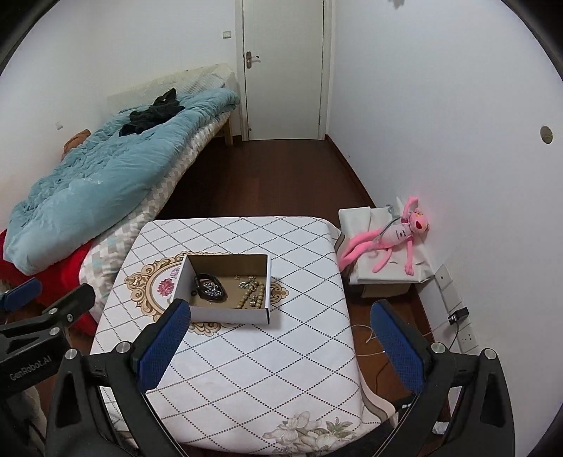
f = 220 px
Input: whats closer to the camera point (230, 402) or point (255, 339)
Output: point (230, 402)
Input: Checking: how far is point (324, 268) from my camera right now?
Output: roughly 47.4 centimetres
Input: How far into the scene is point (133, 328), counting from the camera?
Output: roughly 35.3 centimetres
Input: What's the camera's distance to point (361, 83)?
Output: roughly 111.9 centimetres
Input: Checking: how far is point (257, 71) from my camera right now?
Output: roughly 164.3 centimetres
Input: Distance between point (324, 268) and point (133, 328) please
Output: roughly 44.3 centimetres
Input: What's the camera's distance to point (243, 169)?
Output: roughly 169.3 centimetres
